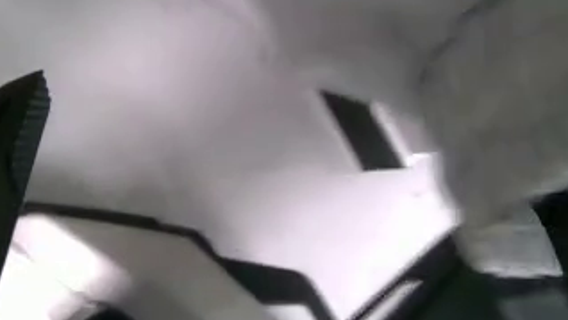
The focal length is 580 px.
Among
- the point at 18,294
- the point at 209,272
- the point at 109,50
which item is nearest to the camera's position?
the point at 18,294

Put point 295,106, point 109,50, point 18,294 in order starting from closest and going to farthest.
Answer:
1. point 18,294
2. point 109,50
3. point 295,106

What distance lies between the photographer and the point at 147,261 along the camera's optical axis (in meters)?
0.490

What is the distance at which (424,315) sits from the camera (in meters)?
0.305

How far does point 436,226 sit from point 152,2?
0.575 m

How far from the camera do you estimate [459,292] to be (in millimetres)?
318

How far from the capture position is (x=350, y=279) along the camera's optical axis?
2.937 ft

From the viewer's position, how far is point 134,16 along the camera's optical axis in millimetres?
739

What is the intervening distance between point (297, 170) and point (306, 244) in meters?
0.107

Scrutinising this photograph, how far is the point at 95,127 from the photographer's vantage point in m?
0.707

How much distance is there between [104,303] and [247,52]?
454 millimetres

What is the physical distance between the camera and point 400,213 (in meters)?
0.945

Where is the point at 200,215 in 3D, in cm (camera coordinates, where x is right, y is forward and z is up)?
(-11.2, 77.7, -7.3)

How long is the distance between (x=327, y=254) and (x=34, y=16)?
0.527 m

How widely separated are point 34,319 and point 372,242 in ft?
1.902

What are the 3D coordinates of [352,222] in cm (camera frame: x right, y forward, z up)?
(10.2, 90.4, -9.3)

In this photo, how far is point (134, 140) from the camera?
735mm

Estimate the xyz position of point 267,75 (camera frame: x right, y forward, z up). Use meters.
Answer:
(-0.025, 0.833, 0.123)

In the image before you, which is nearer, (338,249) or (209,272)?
(209,272)

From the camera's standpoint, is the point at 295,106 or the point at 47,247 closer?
the point at 47,247

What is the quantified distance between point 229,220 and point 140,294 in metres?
0.326

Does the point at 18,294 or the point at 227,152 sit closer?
the point at 18,294

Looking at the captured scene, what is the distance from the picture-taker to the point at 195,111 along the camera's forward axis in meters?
0.775
